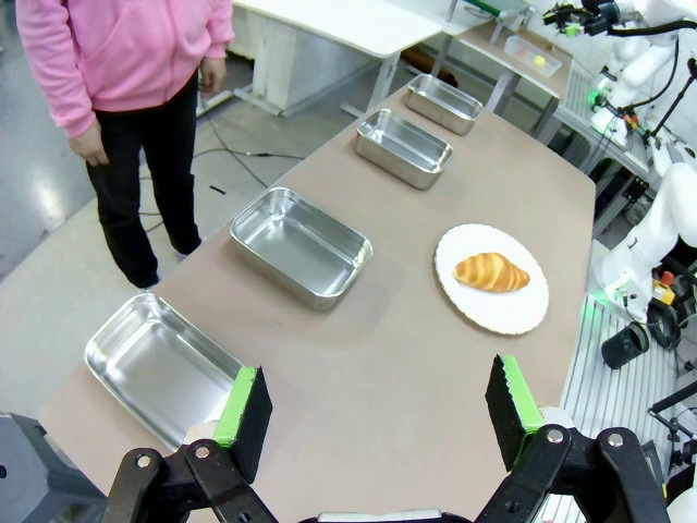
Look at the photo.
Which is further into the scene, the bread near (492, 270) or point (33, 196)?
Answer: point (33, 196)
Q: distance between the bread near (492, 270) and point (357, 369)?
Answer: 0.276 m
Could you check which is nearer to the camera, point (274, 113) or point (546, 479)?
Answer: point (546, 479)
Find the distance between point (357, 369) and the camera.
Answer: 0.510 m
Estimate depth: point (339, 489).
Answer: 0.415 m
